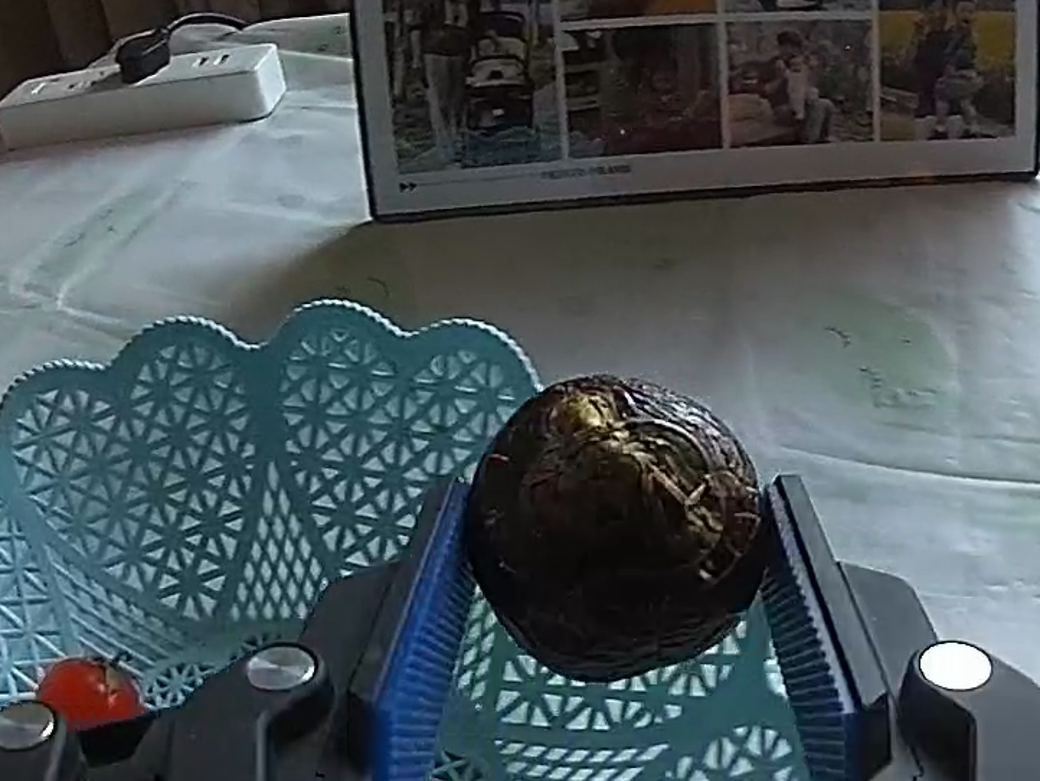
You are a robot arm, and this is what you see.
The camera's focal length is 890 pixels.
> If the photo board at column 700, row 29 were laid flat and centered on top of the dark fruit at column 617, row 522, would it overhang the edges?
yes
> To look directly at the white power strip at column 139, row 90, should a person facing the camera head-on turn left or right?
right
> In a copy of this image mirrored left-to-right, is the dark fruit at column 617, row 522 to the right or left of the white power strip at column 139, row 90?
left
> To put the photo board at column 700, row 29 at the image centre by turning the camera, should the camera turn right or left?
right
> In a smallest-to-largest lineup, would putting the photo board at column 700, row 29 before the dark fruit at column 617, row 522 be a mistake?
yes
